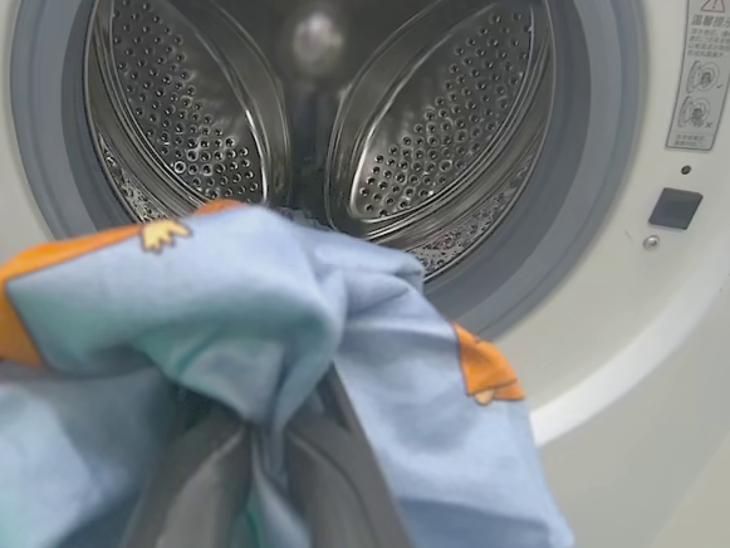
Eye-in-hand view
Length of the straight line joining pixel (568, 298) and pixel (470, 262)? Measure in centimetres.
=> 6.0 centimeters
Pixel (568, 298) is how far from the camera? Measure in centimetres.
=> 38.6 centimeters
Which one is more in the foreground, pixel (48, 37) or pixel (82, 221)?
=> Pixel (48, 37)
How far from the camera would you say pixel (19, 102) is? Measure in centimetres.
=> 31.3 centimeters
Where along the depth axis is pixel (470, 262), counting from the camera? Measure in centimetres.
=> 38.5 centimeters
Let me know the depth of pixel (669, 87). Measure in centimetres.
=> 33.0 centimeters
